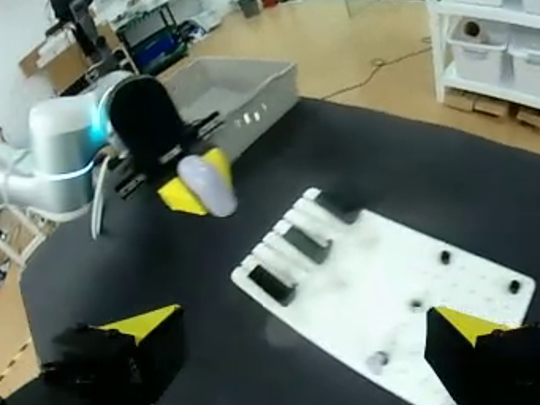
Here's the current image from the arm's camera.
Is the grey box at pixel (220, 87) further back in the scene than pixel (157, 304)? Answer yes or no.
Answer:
yes
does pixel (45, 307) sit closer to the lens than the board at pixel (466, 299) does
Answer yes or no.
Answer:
no
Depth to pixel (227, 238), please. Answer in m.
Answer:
0.441 meters
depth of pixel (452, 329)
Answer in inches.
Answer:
3.1 inches
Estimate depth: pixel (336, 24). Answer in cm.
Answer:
274.8 centimeters
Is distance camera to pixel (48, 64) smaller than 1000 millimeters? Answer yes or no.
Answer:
no
